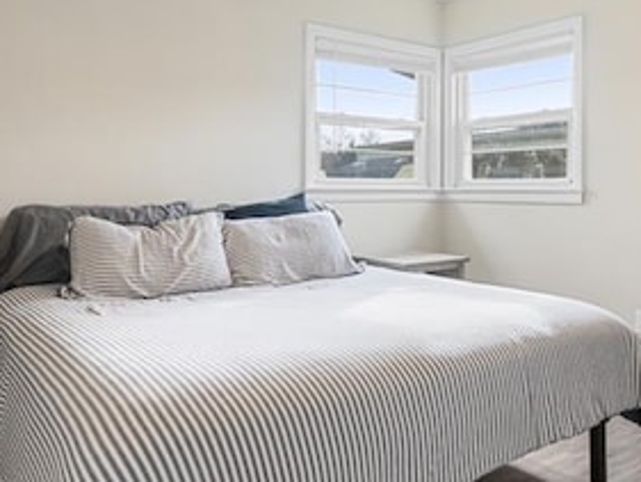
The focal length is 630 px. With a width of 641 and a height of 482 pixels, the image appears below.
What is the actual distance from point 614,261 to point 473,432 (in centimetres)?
207

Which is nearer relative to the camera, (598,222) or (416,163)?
(598,222)

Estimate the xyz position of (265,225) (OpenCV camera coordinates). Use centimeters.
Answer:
(-25, -9, 307)

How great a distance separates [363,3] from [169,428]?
3.40 m

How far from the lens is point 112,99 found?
10.7 ft

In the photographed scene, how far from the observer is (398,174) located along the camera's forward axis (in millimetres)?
4403

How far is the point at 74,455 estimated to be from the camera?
134cm

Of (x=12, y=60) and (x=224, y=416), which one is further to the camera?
(x=12, y=60)

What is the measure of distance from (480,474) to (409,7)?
3.35m

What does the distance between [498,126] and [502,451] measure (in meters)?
2.75

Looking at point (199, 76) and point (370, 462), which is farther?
point (199, 76)

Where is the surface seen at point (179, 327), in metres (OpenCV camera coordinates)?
(-0.42, 0.26, 2.01)

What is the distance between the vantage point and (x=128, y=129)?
10.9 ft

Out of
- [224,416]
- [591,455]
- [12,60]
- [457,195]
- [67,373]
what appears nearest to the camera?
[224,416]

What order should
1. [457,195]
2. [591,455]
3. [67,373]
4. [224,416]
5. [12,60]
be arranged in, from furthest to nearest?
[457,195] → [12,60] → [591,455] → [67,373] → [224,416]

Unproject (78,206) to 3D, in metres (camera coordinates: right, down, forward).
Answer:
(-1.12, -0.17, 3.09)

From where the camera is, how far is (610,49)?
132 inches

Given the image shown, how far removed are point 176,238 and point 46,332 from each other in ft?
2.75

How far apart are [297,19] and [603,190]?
2.09 meters

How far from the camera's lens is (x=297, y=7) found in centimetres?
380

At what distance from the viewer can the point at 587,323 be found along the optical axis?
7.03ft

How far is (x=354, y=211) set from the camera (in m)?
4.14

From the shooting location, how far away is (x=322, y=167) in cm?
407
